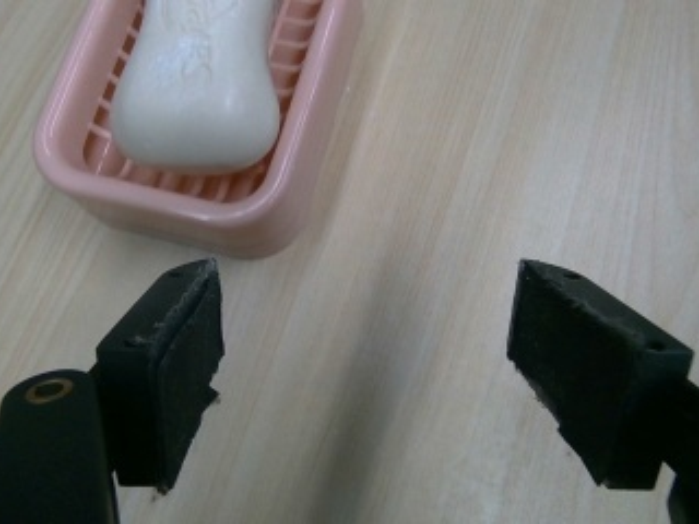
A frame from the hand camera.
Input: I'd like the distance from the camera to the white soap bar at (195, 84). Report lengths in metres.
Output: It's about 0.129 m away.
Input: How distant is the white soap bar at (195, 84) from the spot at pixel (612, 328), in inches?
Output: They're about 4.5 in apart.
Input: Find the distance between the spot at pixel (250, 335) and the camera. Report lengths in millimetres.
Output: 160 mm from the camera.
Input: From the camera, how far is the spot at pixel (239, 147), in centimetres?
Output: Maybe 13.5 cm.
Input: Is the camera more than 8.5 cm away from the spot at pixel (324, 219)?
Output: Yep.
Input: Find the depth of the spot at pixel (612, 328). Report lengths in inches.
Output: It's 3.0 in away.
